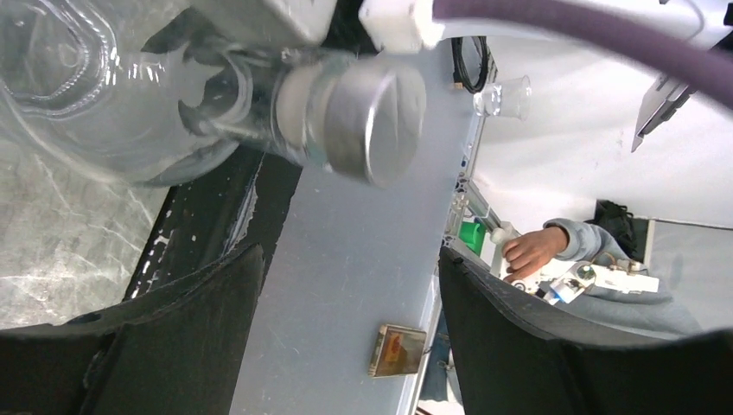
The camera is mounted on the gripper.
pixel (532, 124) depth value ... 149 centimeters
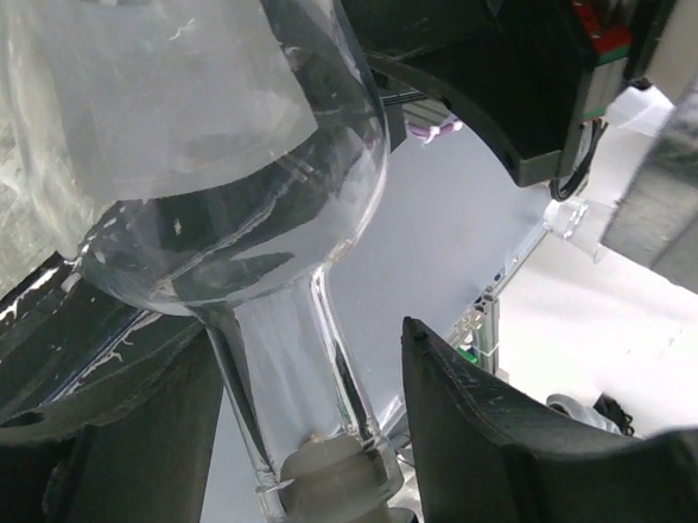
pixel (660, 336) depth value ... 151 centimeters
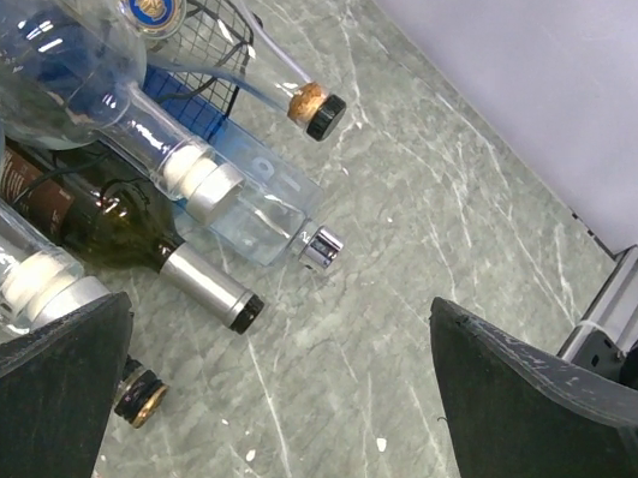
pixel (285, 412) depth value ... 38 centimeters
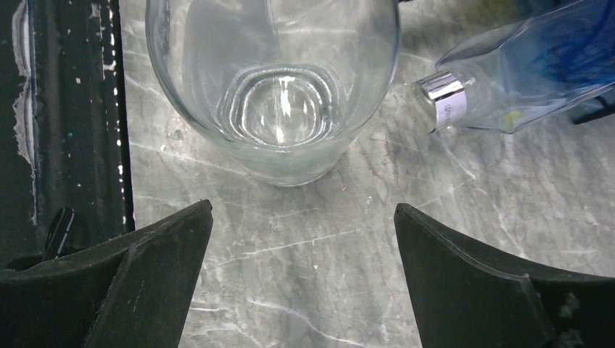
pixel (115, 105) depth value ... 24 centimeters
